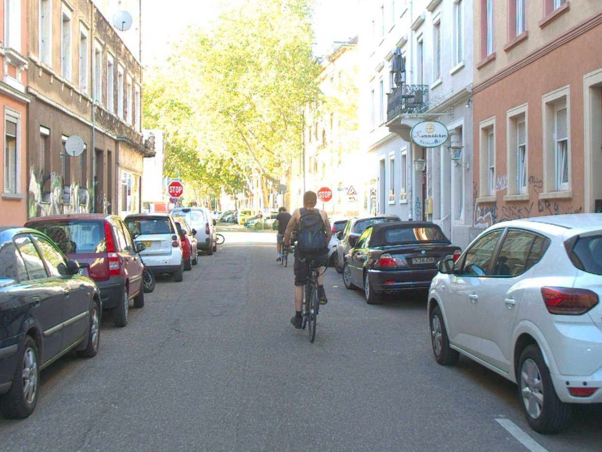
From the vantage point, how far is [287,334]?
32.6 ft

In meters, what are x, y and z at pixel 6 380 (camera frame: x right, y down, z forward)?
(-2.06, 1.03, 5.44)

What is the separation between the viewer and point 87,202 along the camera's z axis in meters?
27.9

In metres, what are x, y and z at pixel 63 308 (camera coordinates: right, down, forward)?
(-2.15, 0.71, 7.02)

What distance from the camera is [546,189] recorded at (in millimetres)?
15964

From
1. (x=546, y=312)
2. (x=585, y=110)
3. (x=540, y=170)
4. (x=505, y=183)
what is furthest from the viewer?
(x=505, y=183)

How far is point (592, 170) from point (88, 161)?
752 inches

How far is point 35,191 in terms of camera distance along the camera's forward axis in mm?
20944

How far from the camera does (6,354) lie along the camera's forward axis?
542cm

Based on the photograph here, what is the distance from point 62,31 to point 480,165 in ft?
43.5

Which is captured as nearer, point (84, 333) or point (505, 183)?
point (84, 333)

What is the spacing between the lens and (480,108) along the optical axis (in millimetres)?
20419

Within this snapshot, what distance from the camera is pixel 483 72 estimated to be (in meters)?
20.1

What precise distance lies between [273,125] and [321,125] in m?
9.25

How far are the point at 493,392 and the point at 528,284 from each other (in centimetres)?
131

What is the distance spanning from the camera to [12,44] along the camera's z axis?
1969 centimetres

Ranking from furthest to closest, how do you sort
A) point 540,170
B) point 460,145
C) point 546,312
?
point 460,145 > point 540,170 > point 546,312

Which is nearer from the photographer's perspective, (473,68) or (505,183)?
(505,183)

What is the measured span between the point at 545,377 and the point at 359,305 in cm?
770

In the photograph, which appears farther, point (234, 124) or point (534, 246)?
point (234, 124)

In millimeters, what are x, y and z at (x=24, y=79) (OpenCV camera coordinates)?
(-7227, -3652, 20182)

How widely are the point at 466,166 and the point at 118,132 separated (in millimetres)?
17584

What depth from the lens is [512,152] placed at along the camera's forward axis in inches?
711
